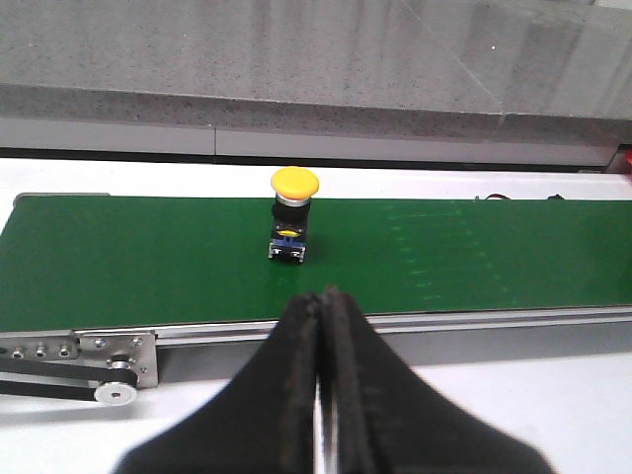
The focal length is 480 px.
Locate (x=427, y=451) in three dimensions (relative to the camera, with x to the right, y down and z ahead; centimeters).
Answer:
(1.3, 2.9, 5.9)

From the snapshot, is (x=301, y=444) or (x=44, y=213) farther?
(x=44, y=213)

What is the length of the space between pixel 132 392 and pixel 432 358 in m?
0.25

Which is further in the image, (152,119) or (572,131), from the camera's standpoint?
(572,131)

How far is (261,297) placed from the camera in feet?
1.24

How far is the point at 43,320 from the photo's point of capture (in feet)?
1.10

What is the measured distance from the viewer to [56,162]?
588 mm

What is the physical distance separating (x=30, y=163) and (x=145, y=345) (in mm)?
353

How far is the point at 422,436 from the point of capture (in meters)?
0.06

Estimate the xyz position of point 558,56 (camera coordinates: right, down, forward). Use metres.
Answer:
(0.424, -0.279, 0.859)

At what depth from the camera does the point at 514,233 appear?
47.8 centimetres

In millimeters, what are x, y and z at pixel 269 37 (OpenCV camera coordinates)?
(-74, -277, 755)

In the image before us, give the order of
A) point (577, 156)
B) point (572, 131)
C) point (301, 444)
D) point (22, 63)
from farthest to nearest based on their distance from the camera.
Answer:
point (577, 156), point (572, 131), point (22, 63), point (301, 444)

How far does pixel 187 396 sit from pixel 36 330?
0.12 meters

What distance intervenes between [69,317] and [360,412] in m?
0.33

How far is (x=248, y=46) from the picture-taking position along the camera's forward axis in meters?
0.71

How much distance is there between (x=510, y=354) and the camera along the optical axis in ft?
1.49

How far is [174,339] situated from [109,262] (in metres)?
0.09

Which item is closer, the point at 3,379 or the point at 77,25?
the point at 3,379

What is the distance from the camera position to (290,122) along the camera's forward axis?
0.61m

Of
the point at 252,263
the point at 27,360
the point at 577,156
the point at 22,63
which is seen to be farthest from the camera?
the point at 577,156

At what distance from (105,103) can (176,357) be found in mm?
316

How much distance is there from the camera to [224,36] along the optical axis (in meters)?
0.73
